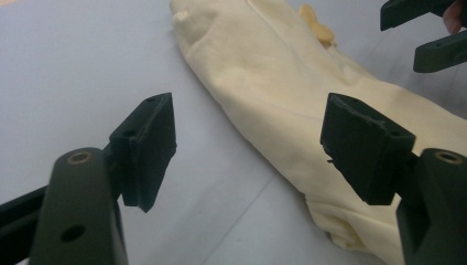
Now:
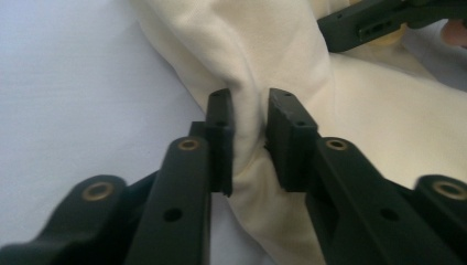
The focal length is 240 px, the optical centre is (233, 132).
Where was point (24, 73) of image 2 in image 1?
[129, 69]
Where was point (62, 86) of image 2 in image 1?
[146, 75]
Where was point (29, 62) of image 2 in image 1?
[131, 65]
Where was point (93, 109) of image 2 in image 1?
[161, 86]
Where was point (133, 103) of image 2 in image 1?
[181, 83]
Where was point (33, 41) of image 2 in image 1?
[132, 56]
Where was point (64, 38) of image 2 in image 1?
[146, 54]
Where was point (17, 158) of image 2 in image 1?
[128, 104]
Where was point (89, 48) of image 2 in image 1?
[159, 58]
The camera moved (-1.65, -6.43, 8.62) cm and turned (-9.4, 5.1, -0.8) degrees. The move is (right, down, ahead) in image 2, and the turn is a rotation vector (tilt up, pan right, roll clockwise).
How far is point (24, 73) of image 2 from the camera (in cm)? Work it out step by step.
Match in image 1: (129, 69)
Lens distortion: small
Without the rotation = (129, 69) rotated by (9.4, -5.1, 0.8) degrees = (96, 19)
Disparity in x = 96 - 24 = 72 px
Pixels from centre = 96 - 233 = -137 px
Depth = (focal length · move right - pixels from centre · move ahead) / disparity = (240 · (-1.65) - (-137) · 8.62) / 72 = (-396 - (-1180.94)) / 72 = 784.94 / 72 = 10.9 cm
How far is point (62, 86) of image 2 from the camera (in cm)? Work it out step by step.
Match in image 1: (146, 75)
Lens distortion: small
Without the rotation = (146, 75) rotated by (9.4, -5.1, 0.8) degrees = (116, 27)
Disparity in y = 27 - 86 = -59 px
Pixels from centre = 27 - 132 = -105 px
Depth = (focal length · move down - pixels from centre · move ahead) / disparity = (240 · (-6.43) - (-105) · 8.62) / (-59) = (-1543.2 - (-905.1)) / (-59) = -638.1 / (-59) = 10.8 cm
